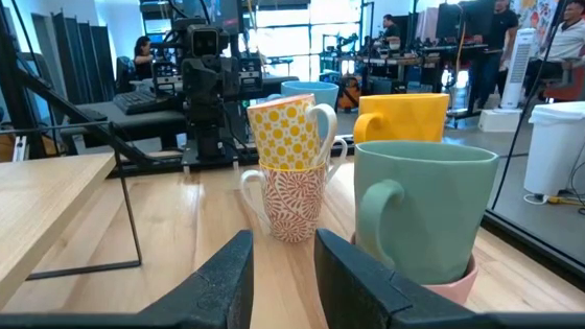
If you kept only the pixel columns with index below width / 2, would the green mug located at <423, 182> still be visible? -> No
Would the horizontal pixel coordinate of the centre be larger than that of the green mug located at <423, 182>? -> No
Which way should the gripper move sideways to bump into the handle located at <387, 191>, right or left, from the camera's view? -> Right
